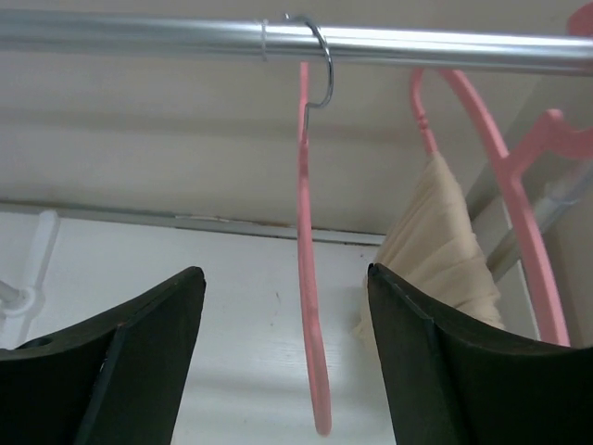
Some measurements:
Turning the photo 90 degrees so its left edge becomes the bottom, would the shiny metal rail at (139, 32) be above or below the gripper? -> below
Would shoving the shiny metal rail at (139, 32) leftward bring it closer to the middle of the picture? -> no
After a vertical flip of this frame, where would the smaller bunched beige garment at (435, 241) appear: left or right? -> right
